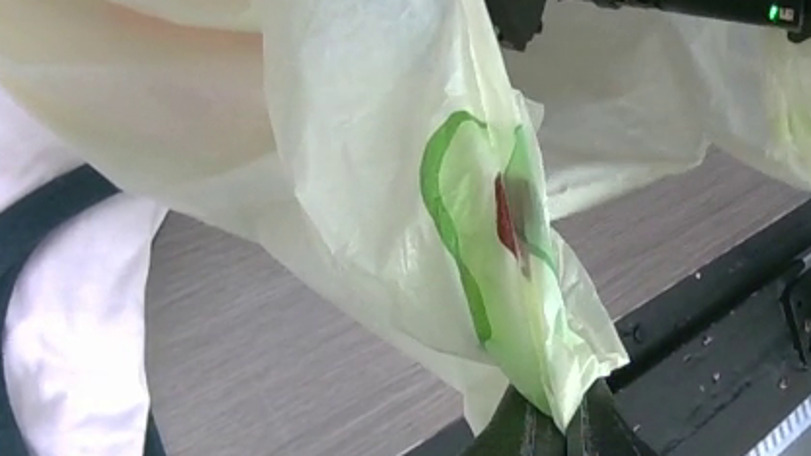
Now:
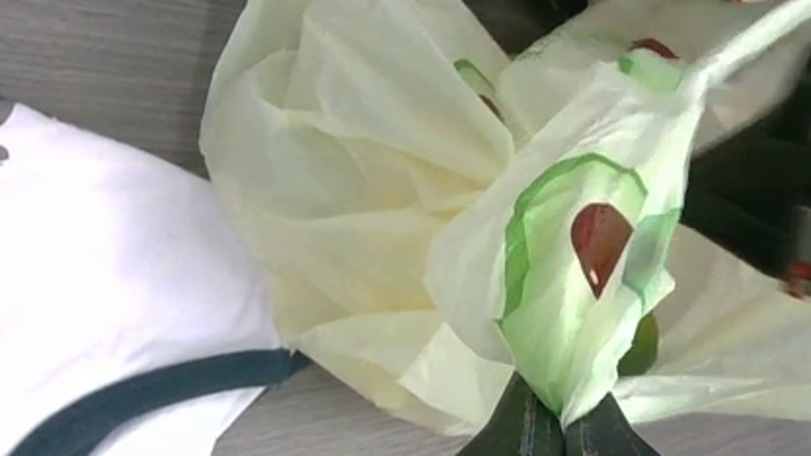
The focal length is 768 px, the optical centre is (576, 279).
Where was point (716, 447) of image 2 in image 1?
[714, 151]
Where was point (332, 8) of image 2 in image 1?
out of view
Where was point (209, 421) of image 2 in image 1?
[136, 220]
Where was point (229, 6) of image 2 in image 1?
out of view
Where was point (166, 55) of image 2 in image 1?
out of view
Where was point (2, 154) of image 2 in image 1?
out of view
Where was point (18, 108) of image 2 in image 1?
out of view
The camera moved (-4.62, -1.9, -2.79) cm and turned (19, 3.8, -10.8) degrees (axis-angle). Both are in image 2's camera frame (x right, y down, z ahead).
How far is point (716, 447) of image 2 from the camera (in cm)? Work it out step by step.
Same point in image 1: (714, 151)
Lens distortion: small
Without the rotation = (714, 151) rotated by (-19, -3.8, 10.8) degrees = (660, 430)
Disparity in x = 660 - 716 = -56 px
Pixels from centre = 660 - 576 = 84 px
Depth = (focal length * move right - pixels from centre * move ahead) / disparity = (768 * (-4.62) - 84 * (-2.79)) / (-56) = (-3548.16 - (-234.36)) / (-56) = -3313.8 / (-56) = 59.2 cm
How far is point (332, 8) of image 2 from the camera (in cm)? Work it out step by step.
Same point in image 1: out of view, so can't triangulate
Estimated depth ≈ 30.3 cm
